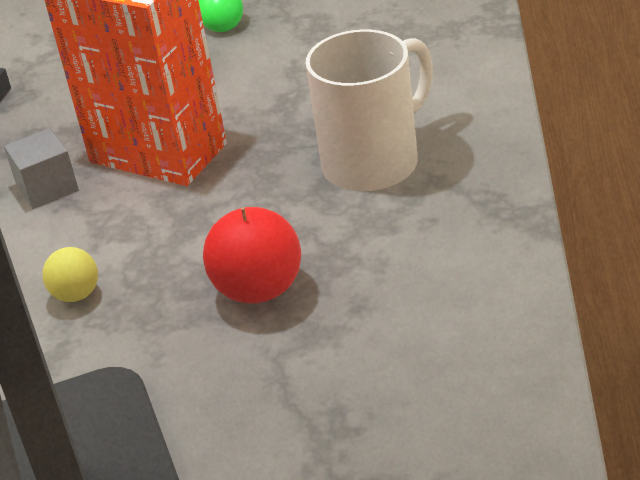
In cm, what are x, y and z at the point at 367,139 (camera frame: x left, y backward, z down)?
(-3.6, -105.8, -7.5)

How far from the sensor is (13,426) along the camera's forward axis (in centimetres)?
92.5

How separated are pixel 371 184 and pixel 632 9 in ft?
5.32

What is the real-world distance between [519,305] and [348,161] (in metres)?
0.19

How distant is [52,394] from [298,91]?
49.8cm

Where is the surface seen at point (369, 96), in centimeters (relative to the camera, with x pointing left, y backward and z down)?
(-3.6, -103.5, -10.5)

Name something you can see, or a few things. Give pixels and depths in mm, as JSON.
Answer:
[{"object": "ball", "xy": [70, 274], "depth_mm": 1004}]

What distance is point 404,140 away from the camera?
1.08 meters

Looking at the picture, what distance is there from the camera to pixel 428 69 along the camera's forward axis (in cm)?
111.4

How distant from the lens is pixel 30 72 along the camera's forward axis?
1.29 metres

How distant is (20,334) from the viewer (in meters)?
0.74

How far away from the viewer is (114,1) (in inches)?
40.60

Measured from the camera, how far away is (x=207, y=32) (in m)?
1.30

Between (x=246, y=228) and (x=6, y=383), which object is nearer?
(x=6, y=383)

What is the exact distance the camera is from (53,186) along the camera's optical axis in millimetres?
1121

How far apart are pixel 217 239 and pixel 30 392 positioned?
0.24 m

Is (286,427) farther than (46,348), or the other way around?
(46,348)

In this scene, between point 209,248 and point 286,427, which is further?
point 209,248
